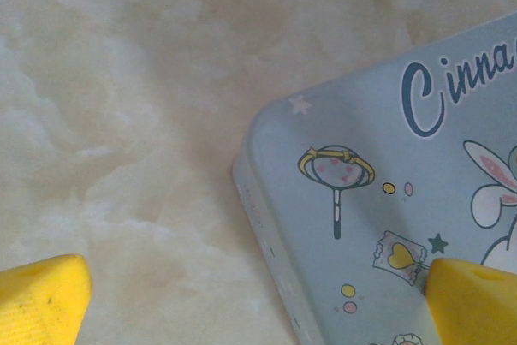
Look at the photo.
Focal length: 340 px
| end effector aim correction toward the pastel tin box located at (394, 166) | Right: 4 centimetres / up: 2 centimetres. |
| the pastel tin box located at (394, 166) depth along approach from the gripper tips | 2 centimetres. |
